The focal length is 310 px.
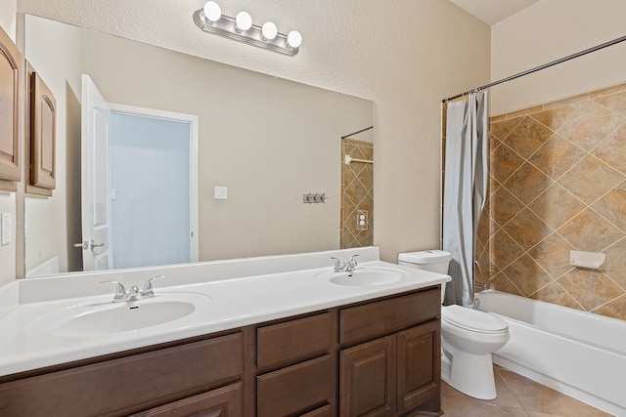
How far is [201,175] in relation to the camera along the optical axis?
158 cm

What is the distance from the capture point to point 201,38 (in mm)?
1562

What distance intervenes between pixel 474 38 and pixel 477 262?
6.66 feet

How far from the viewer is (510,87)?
285 centimetres

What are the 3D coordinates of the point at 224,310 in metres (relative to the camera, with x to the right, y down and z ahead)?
(-0.32, 0.36, 1.12)

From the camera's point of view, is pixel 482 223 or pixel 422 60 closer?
pixel 422 60

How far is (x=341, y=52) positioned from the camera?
6.59ft

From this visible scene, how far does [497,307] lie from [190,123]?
9.45 ft

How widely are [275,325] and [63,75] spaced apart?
4.41 ft

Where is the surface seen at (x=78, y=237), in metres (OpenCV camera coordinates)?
(-0.98, 0.12, 1.31)

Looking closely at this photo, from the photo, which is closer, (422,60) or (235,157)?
(235,157)

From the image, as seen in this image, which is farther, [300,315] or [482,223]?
[482,223]

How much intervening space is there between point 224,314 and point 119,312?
1.42 feet

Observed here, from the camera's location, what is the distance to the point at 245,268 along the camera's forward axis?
64.6 inches

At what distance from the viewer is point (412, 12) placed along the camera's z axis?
235cm

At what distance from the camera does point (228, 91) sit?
165cm

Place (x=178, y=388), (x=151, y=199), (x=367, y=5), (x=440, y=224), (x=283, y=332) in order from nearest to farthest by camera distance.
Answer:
(x=178, y=388)
(x=283, y=332)
(x=151, y=199)
(x=367, y=5)
(x=440, y=224)

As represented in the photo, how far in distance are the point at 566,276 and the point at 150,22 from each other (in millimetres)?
3210

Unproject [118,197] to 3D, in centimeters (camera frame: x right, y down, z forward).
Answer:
(-86, -5, 139)

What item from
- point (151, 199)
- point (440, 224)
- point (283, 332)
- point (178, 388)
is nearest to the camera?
point (178, 388)

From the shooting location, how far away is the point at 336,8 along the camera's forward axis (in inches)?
77.5

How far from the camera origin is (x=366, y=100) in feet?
7.02

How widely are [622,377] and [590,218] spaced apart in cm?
110
